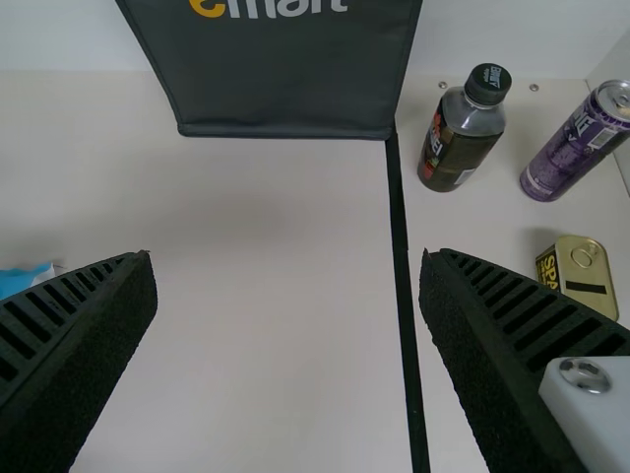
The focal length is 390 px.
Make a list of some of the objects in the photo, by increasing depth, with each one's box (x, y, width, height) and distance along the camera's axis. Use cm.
purple drink can: [520, 81, 110, 121]; 37.9 cm
plastic bottle: [418, 63, 94, 129]; 39.3 cm
yellow spam can: [536, 236, 83, 85]; 41.7 cm
blue plastic package: [0, 263, 55, 37]; 43.9 cm
black emart bag: [116, 0, 305, 139]; 44.1 cm

